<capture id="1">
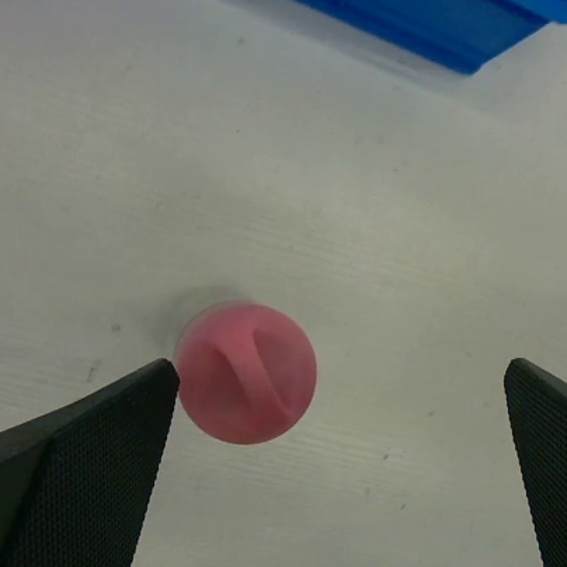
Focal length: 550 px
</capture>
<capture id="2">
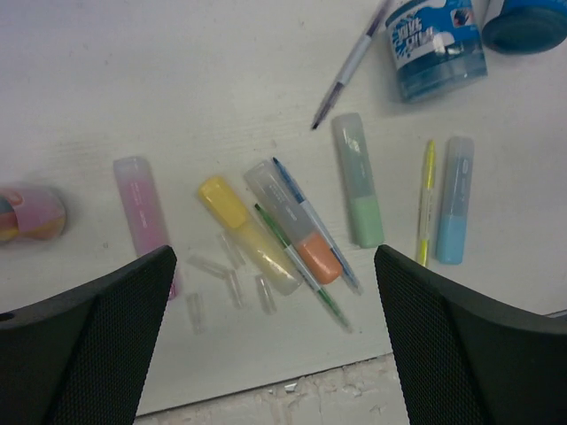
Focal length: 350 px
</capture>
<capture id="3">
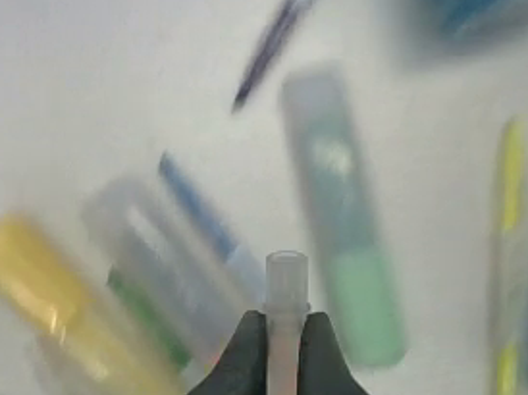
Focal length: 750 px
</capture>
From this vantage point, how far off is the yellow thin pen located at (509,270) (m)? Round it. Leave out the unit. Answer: 0.33
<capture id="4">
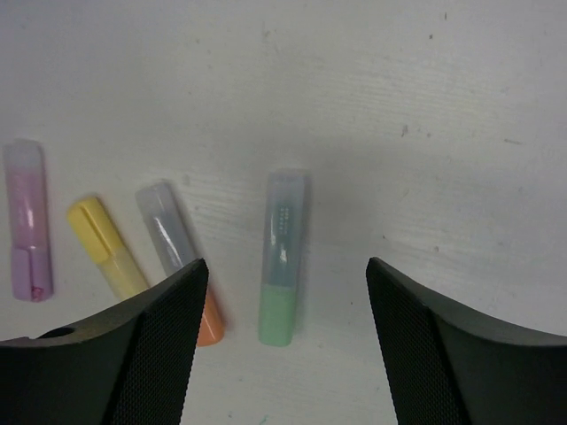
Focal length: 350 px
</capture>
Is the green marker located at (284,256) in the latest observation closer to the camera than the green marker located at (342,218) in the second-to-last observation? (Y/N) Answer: Y
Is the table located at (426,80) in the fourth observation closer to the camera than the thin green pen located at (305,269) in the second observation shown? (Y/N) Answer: Y
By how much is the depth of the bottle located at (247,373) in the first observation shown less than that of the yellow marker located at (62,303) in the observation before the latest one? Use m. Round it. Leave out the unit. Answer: 0.14
